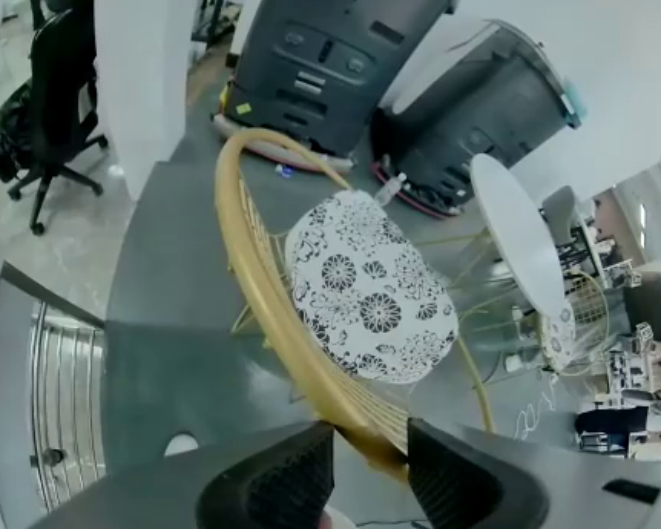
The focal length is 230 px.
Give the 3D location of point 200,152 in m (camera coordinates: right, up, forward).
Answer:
(-0.591, 0.511, 0.984)

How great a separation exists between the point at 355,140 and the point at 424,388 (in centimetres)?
124.2

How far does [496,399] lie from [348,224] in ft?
4.841

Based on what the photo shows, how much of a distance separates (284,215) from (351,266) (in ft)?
2.212

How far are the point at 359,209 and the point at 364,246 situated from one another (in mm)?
75

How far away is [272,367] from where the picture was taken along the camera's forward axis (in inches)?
29.22

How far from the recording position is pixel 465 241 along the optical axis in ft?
4.973

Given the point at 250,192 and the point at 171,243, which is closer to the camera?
the point at 171,243

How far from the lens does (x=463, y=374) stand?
1.035m

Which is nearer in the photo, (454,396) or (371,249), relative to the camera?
(371,249)

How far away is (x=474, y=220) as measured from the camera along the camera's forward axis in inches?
66.11

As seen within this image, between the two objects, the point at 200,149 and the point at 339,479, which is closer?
the point at 339,479

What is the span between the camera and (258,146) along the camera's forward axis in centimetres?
102.1

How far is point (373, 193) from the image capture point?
4.220ft

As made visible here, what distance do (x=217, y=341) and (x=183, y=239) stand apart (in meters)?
0.388

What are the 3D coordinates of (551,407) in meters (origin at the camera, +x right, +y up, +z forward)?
(2.002, -1.260, 1.257)

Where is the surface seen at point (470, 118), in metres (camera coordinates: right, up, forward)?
(0.610, 0.714, 0.896)

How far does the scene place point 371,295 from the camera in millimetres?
425

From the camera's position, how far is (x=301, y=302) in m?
0.372

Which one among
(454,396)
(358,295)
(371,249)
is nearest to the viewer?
(358,295)

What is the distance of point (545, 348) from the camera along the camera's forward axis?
0.695 m

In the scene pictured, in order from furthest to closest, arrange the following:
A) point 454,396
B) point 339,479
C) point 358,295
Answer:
1. point 454,396
2. point 339,479
3. point 358,295

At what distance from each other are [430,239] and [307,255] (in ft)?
3.811
